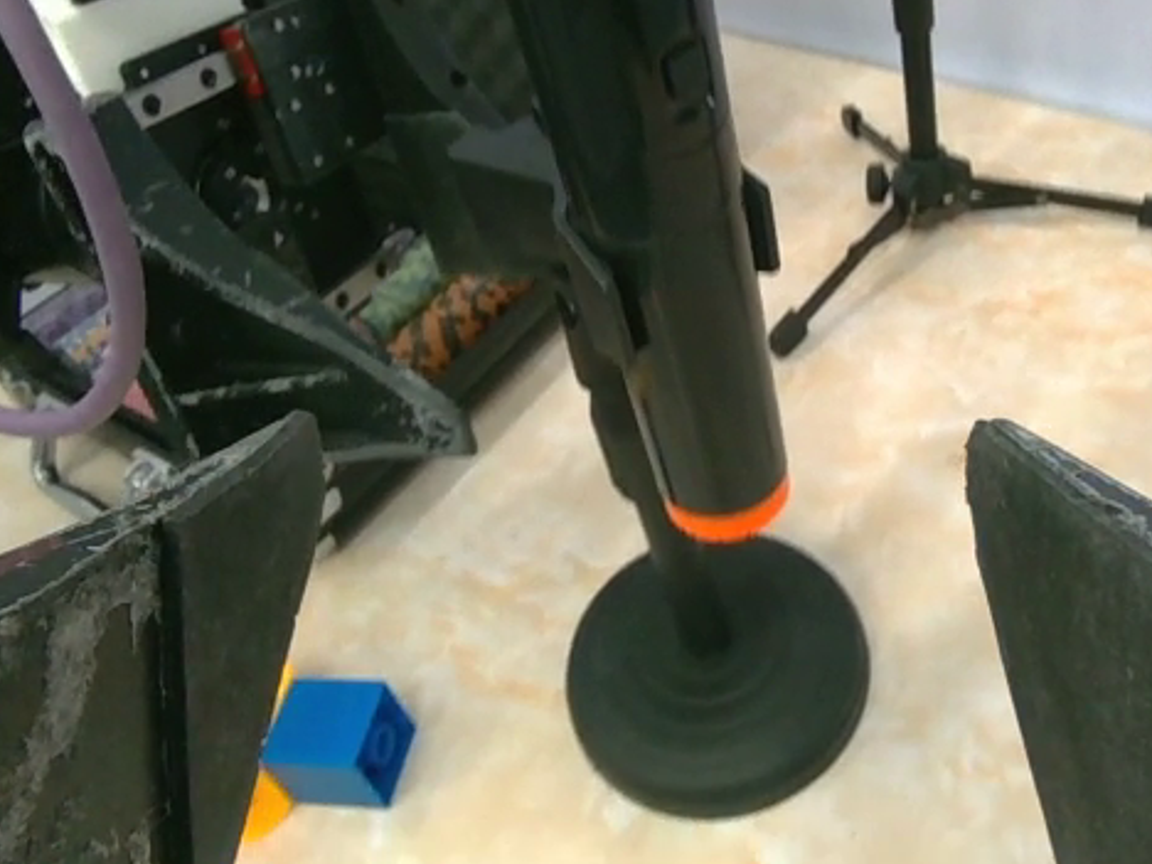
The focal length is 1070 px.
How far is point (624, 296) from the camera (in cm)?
21.7
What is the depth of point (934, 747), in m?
0.35
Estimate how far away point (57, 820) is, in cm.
8.3
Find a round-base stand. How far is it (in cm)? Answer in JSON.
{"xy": [712, 732], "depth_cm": 35.7}
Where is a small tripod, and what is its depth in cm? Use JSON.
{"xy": [921, 180], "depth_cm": 53.6}
